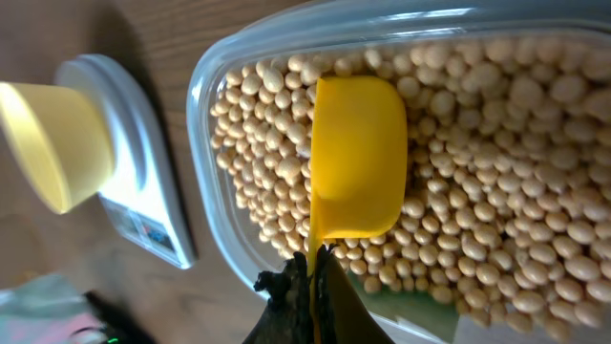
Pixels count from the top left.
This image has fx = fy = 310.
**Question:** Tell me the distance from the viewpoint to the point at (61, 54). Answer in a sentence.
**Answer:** Its depth is about 366 mm.

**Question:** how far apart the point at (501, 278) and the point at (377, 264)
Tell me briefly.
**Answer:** About 44 mm.

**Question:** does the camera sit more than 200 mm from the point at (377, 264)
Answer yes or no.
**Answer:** No.

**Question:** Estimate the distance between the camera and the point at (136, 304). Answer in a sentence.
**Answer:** It's roughly 532 mm from the lens.

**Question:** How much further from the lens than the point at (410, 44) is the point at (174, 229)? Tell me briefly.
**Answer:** Around 211 mm, I think.

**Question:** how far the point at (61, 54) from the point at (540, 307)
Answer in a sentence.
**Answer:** It's about 486 mm.

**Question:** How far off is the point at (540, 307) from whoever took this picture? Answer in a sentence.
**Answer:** It's roughly 96 mm from the lens.

